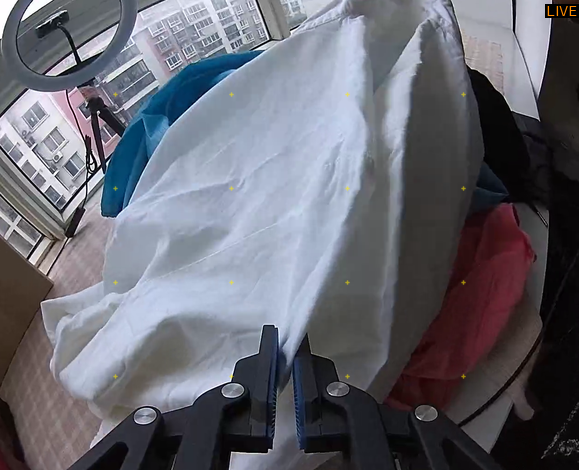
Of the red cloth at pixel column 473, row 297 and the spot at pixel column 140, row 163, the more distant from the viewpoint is the spot at pixel column 140, row 163.
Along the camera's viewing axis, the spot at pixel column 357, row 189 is 10.7 cm out.
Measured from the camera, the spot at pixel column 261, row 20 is 73.0 cm away.
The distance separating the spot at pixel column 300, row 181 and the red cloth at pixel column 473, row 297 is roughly 13.6 cm.
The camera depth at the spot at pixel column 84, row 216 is 47.3 cm.
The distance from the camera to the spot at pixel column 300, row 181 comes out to 14.5 cm.
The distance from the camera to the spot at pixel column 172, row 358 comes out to 12.6 cm.
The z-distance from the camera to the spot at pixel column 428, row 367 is 16.6 cm.
